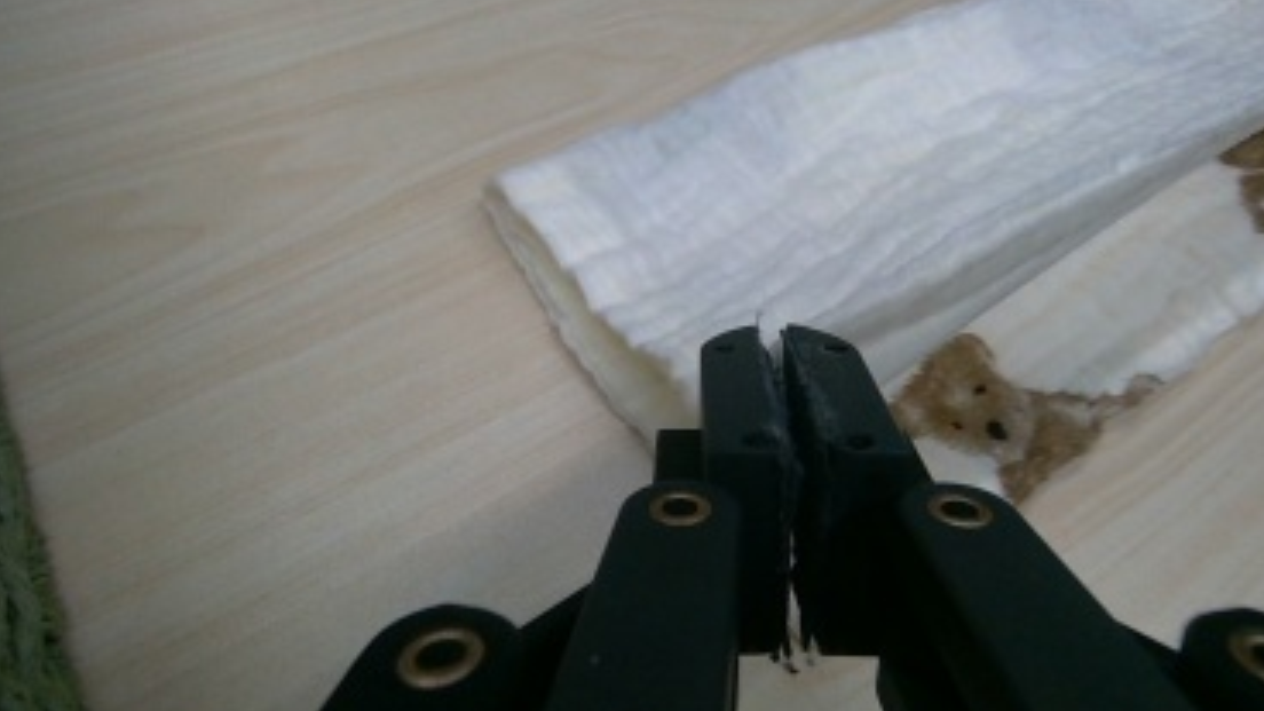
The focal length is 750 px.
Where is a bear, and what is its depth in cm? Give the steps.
Position in the image: (1032, 427)
Opposite edges: (937, 348), (1089, 442)
Apparent size = √((1089 - 937)² + (442 - 348)²) = 179 px
True size ≈ 4.1 cm
Depth = focal length · true size / apparent size = 750 · 4.1 / 179 = 17.2 cm
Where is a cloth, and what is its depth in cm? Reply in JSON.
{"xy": [856, 194], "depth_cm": 20.6}
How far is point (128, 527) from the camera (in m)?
0.15
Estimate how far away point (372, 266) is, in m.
0.19
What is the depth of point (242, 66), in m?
0.22
